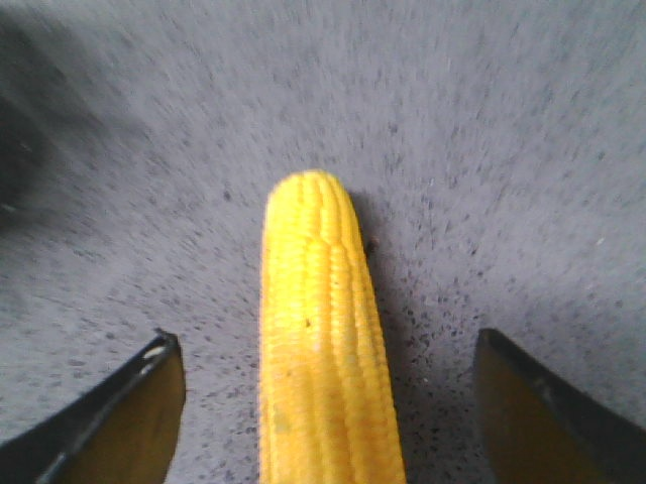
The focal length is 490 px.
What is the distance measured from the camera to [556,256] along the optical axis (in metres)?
0.233

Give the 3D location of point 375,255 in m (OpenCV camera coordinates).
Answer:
(0.024, 0.012, 0.240)

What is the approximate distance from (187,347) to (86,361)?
0.047 m

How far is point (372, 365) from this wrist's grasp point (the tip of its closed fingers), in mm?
63

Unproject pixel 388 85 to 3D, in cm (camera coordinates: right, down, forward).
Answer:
(3.5, -8.5, 28.7)

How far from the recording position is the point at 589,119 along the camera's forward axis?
0.265 m

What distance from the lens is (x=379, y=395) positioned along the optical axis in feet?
0.563

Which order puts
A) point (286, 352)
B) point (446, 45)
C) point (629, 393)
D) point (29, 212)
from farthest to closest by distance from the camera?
point (446, 45) > point (29, 212) > point (629, 393) > point (286, 352)

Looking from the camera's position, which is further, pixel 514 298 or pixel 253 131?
pixel 253 131

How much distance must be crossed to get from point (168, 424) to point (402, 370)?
0.429ft

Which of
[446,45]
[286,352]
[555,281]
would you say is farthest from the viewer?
[446,45]

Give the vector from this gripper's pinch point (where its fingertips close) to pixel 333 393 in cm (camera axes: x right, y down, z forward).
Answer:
(0.2, 2.3, 5.0)

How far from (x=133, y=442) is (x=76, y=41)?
0.313 metres

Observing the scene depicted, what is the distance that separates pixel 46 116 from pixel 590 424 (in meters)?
0.318

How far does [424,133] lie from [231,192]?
0.109 meters

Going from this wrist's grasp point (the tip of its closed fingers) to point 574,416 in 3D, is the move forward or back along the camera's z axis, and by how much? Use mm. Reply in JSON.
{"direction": "back", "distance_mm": 39}

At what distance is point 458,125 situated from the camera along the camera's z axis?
270 millimetres

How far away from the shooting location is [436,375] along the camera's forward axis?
0.700 ft

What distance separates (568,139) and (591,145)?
1.1cm

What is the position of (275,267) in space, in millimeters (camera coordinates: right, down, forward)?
(-21, 15, 198)

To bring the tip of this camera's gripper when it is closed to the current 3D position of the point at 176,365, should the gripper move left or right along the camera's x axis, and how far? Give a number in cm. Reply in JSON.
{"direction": "left", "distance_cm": 3.4}

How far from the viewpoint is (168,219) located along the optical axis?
0.259 m

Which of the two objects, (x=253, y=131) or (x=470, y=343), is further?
(x=253, y=131)

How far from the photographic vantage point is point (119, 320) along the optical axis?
23.6 cm

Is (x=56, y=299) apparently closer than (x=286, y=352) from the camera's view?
No

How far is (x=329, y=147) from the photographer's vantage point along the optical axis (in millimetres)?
270

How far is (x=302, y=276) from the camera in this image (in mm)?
189
